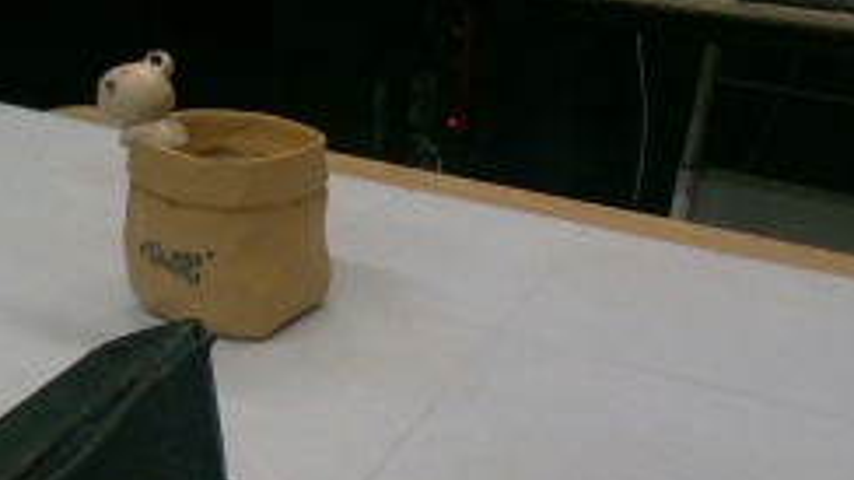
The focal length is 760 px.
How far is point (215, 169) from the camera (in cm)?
27.9
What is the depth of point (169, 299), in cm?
31.0
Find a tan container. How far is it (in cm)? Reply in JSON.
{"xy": [225, 211], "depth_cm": 28.6}
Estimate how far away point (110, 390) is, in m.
0.073
